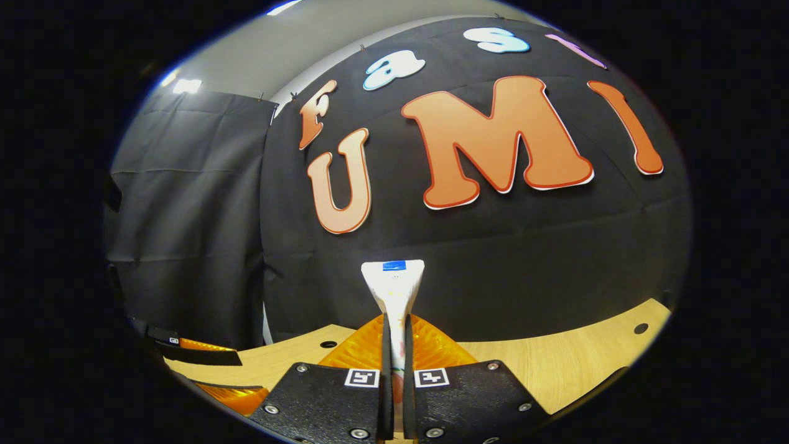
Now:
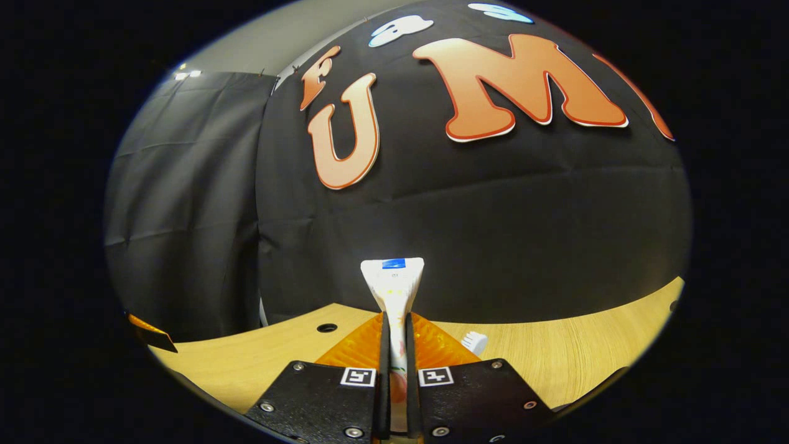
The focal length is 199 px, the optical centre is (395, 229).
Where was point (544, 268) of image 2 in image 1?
[498, 304]
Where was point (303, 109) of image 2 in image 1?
[303, 149]
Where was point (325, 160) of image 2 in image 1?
[324, 207]
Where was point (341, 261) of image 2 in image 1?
[338, 292]
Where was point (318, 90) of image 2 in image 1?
[316, 132]
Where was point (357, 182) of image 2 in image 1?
[352, 231]
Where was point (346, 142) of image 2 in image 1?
[343, 193]
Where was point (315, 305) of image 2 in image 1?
[316, 326]
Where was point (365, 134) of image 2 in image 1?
[359, 190]
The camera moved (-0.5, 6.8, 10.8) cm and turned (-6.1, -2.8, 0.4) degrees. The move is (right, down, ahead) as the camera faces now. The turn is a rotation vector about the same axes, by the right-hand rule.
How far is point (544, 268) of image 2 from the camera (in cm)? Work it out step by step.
In image 1: (498, 304)
Lens distortion: too large to triangulate
Estimated depth ≈ 24.3 cm
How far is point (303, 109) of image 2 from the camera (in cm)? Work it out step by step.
In image 1: (303, 149)
Lens distortion: too large to triangulate
Estimated depth ≈ 54.1 cm
